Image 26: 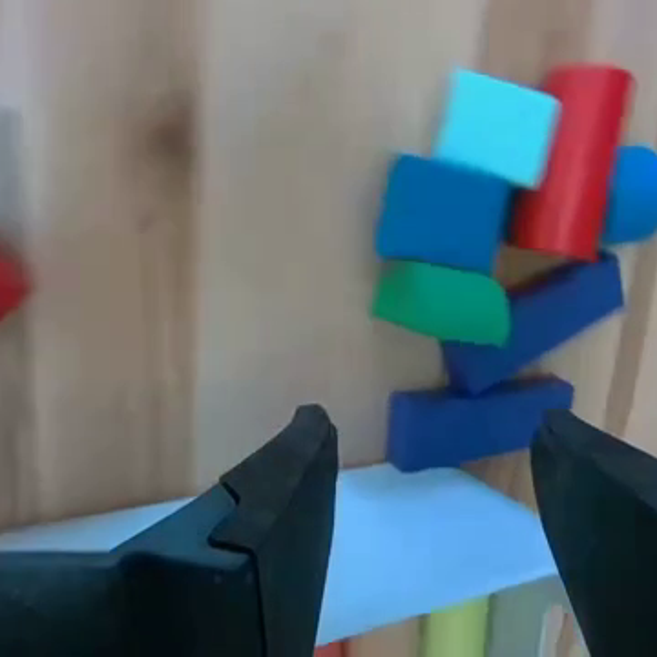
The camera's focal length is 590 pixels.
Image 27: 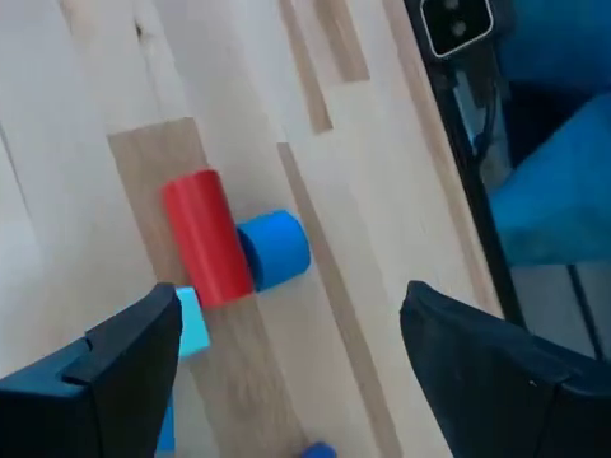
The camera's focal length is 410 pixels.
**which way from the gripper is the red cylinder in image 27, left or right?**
Left

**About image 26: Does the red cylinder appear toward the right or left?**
Right

